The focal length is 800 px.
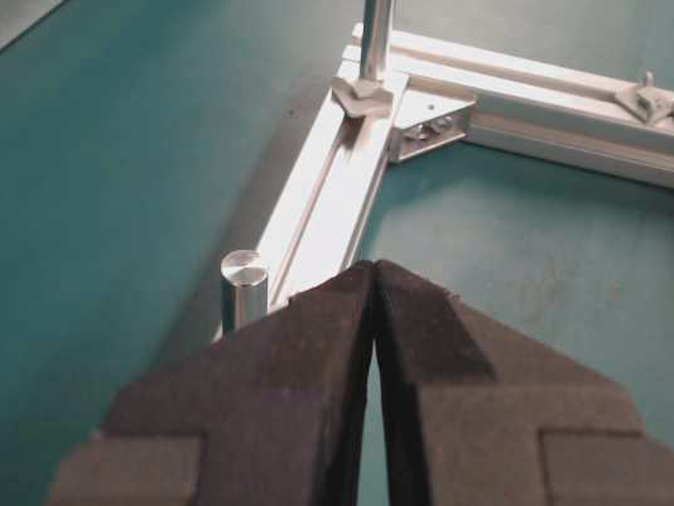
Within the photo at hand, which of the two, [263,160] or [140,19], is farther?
[140,19]

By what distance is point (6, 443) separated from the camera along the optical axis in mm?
89

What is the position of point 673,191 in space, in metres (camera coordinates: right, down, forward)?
(0.143, -0.026, 0.340)

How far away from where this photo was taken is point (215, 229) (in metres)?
0.300

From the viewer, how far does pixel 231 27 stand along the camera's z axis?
39.7cm

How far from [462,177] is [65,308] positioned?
0.164m

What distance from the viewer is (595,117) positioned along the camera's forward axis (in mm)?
335

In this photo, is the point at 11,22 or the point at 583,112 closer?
the point at 583,112

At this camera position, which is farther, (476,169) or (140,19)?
(140,19)

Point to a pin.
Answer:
(245, 288)

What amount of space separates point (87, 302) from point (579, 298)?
6.88 inches

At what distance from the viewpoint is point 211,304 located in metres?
0.134

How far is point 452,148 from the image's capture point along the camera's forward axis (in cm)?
34.6

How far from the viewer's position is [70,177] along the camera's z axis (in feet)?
1.022

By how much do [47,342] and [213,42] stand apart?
12.07 inches

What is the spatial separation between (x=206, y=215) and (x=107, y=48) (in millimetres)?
122

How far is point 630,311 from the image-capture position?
0.292 m

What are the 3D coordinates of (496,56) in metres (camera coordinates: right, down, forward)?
(0.072, -0.089, 0.362)
